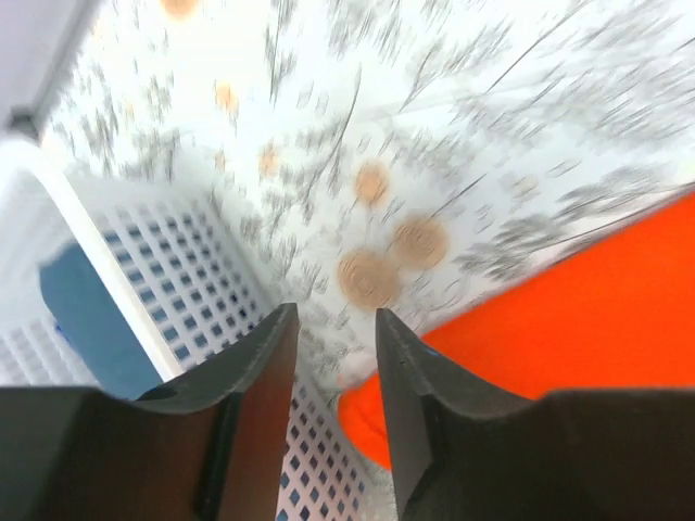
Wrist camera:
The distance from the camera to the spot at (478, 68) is 17.5 centimetres.
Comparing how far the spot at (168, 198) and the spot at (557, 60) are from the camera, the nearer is the spot at (557, 60).
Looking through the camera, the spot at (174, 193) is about 25.0 centimetres away.
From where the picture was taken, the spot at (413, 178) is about 20.6 centimetres away.
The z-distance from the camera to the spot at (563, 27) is 15.6 centimetres.
